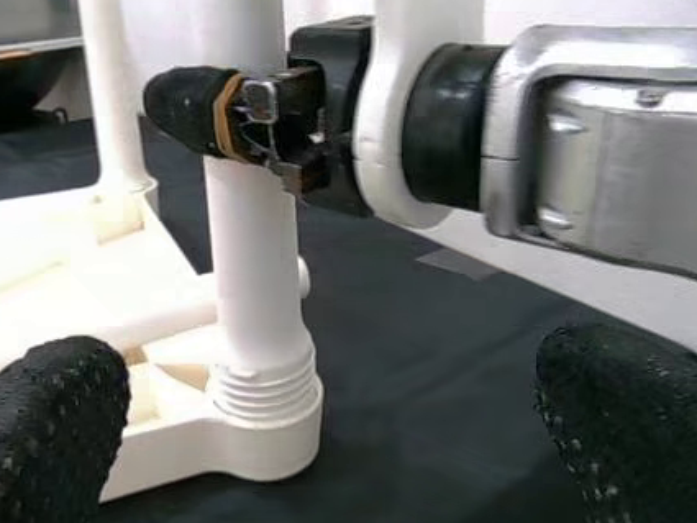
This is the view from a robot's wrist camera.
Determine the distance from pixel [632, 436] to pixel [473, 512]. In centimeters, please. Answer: roughly 25.1 cm
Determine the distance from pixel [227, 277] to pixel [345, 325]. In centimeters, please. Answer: roughly 17.6 cm
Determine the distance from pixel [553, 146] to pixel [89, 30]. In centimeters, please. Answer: roughly 45.3 cm
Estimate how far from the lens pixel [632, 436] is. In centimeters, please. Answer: roughly 8.0 cm
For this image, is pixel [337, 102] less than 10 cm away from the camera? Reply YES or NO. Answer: NO
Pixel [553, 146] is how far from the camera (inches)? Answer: roughly 7.1 in
